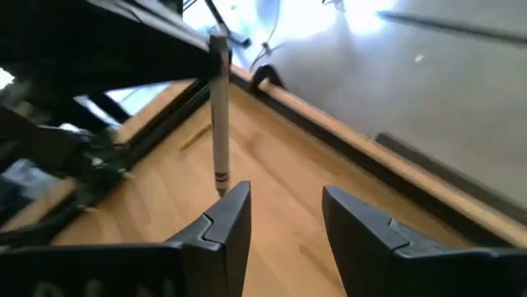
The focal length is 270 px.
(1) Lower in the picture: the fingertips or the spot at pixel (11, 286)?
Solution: the spot at pixel (11, 286)
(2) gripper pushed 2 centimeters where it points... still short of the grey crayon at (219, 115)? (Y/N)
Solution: Y
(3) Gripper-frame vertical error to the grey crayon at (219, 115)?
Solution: up by 2.5 centimeters
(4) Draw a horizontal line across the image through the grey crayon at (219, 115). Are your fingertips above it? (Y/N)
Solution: N
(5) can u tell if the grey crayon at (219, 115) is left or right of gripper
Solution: left
